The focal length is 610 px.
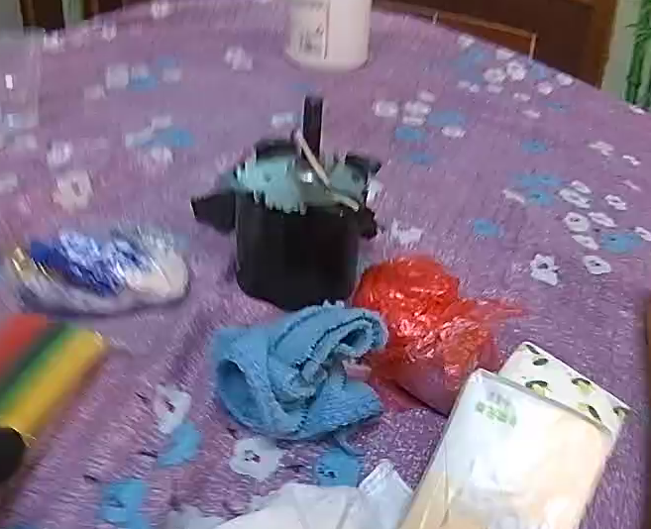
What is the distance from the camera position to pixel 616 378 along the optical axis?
26.4 cm

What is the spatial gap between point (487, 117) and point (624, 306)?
0.28m

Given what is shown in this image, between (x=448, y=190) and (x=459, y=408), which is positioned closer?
(x=459, y=408)

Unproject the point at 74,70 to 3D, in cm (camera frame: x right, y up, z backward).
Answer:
(-24.1, 21.0, -56.7)

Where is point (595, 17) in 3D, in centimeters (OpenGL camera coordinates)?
(56.3, 52.6, -109.0)

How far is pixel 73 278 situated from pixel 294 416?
11.9cm

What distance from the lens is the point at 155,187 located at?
1.176 ft

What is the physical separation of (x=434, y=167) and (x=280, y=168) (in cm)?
18.1

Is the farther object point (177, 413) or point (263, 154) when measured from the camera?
point (263, 154)

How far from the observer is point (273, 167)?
27.6cm

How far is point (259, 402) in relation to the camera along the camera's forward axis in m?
0.19

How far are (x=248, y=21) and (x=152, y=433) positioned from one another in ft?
2.03

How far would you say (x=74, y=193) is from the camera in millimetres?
337

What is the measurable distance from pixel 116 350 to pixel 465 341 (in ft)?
0.46

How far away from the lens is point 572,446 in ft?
0.53

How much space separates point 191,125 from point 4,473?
0.34m

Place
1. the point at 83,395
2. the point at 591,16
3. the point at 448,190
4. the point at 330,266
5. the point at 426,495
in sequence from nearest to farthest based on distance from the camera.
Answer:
the point at 426,495
the point at 83,395
the point at 330,266
the point at 448,190
the point at 591,16

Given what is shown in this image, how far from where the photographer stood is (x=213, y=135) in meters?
0.44

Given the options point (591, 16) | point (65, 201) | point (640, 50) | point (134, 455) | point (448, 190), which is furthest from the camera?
point (640, 50)

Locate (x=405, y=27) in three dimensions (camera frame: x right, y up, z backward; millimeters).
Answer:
(108, 294, -710)

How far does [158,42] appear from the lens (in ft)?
2.14

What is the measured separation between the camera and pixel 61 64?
22.86 inches

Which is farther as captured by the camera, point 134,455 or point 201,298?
point 201,298
